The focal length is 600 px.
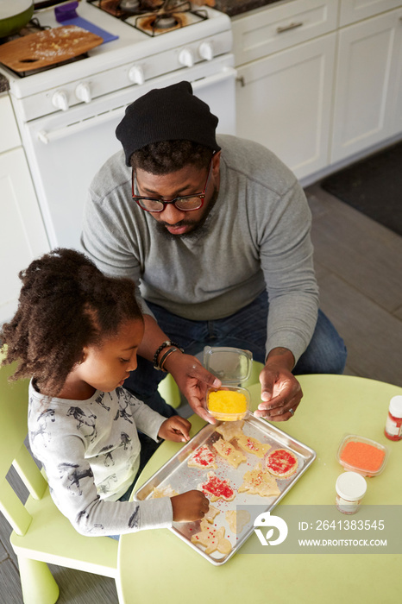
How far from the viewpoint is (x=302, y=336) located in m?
1.46

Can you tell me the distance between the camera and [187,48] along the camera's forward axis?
205 centimetres

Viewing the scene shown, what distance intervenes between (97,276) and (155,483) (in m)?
0.41

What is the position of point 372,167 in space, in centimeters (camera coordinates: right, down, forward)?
(87, -68, 307)

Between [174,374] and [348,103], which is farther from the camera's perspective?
[348,103]

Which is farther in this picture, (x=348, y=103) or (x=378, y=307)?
(x=348, y=103)

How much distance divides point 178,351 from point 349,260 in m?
1.36

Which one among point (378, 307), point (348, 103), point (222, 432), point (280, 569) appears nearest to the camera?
point (280, 569)

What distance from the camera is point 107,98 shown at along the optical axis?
2002mm

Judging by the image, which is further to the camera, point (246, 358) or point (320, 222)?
point (320, 222)

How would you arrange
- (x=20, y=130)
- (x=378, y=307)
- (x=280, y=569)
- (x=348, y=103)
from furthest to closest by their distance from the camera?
(x=348, y=103) > (x=378, y=307) > (x=20, y=130) > (x=280, y=569)

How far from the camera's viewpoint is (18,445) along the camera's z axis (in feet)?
4.09

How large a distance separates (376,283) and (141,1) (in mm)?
1409

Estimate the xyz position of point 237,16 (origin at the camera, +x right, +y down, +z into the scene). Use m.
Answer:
(0.13, -1.03, 2.19)

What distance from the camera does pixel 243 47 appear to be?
2.28 meters

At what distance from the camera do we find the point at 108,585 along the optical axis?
1571mm

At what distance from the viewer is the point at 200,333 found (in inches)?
68.1

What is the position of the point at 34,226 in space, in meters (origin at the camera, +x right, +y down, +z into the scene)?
(-0.60, -0.27, 2.17)

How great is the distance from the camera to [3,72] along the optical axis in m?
1.91

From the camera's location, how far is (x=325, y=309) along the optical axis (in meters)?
2.36

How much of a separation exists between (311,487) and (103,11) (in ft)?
6.07

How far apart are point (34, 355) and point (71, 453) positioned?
190mm

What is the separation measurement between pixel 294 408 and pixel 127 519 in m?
0.40
